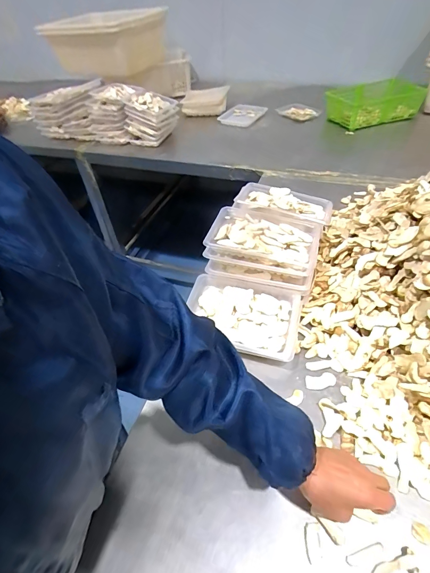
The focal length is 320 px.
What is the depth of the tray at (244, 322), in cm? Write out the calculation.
Edges: (187, 302), (298, 328)
Real span ≈ 22.1 cm
Span in the image = √((298 - 187)² + (328 - 302)²) = 114 px
Distance = focal length · real span / span in the image = 320 · 22.1 / 114 = 62.0 cm
